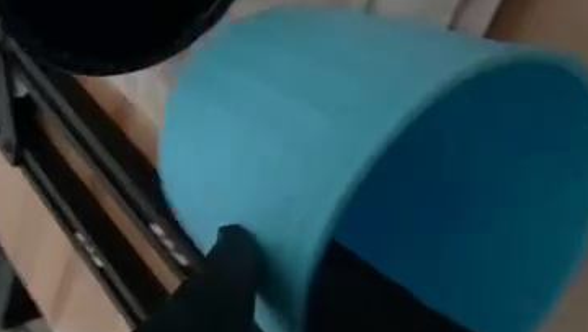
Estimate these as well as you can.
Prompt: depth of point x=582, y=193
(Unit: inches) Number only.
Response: 5.1

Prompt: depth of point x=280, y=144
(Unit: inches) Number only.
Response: 3.9

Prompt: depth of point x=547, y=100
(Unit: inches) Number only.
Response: 4.9

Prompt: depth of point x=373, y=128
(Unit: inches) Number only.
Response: 3.4

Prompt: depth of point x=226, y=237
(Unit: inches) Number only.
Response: 3.9

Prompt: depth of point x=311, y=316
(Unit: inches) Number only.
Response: 3.4

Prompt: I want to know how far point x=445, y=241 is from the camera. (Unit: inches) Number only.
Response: 5.9

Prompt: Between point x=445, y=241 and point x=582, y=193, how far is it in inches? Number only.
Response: 1.4

